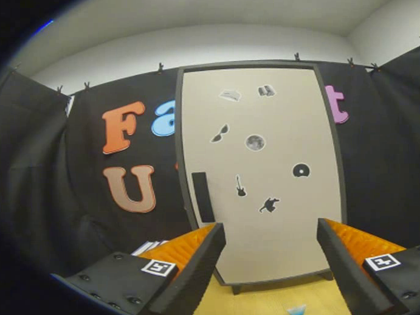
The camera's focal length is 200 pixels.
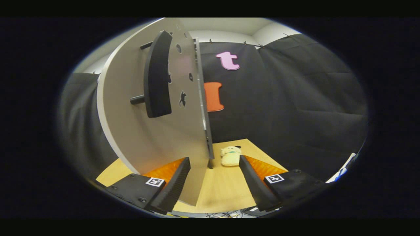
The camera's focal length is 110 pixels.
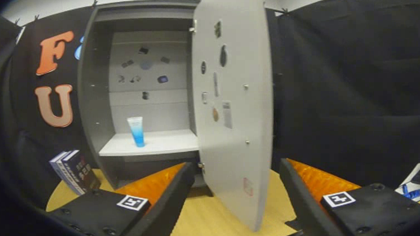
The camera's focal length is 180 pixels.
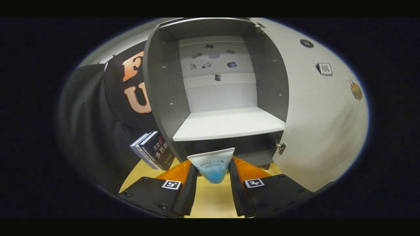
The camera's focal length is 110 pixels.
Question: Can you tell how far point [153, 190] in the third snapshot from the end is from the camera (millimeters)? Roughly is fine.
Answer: about 54 mm

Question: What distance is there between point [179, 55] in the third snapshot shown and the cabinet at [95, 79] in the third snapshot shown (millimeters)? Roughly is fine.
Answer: about 416 mm

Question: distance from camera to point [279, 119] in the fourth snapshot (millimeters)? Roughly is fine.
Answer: about 349 mm

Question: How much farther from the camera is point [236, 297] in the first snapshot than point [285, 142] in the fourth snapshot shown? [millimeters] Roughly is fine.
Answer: 243 mm

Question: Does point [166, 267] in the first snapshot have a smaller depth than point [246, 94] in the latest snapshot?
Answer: yes

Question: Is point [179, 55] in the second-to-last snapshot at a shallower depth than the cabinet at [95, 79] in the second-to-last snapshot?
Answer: no

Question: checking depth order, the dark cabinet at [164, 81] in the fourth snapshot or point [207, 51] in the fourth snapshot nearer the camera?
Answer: the dark cabinet at [164, 81] in the fourth snapshot

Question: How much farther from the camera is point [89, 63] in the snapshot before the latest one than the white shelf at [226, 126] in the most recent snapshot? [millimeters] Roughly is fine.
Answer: 139 mm

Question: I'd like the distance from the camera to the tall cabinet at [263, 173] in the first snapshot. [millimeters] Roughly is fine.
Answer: about 425 mm

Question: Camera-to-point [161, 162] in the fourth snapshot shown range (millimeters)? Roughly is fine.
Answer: about 476 mm

